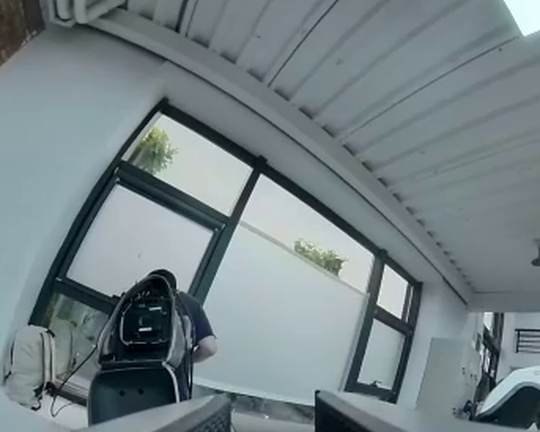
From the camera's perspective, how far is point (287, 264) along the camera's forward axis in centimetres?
196.5

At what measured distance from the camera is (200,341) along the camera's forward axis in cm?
94.6

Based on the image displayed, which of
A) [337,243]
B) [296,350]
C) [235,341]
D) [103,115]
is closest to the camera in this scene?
[103,115]

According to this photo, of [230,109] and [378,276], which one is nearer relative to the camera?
[230,109]

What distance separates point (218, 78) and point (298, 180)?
3.461 ft

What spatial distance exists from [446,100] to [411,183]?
852mm

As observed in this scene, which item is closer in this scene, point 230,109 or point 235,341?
point 235,341

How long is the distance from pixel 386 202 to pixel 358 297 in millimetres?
983

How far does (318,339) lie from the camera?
1887 mm

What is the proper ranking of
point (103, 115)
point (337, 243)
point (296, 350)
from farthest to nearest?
point (337, 243) → point (296, 350) → point (103, 115)

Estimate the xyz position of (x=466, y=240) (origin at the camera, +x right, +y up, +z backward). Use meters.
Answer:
(2.213, -0.156, -2.251)

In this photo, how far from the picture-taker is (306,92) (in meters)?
1.76

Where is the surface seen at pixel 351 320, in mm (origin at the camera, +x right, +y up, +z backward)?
(828, -1012, -2126)

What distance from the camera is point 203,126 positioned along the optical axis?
1.95 m

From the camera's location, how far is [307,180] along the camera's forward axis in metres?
2.16

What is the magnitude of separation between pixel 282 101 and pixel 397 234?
1669mm

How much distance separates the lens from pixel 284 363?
167.1 centimetres

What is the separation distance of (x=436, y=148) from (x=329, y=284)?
1.47 meters

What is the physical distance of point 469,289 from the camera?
2.90m

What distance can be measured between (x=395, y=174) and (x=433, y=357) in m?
2.06

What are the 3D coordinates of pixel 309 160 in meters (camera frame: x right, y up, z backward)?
(0.318, 0.464, -1.985)

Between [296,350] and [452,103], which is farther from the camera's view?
[296,350]

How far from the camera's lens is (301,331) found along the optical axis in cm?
183.0
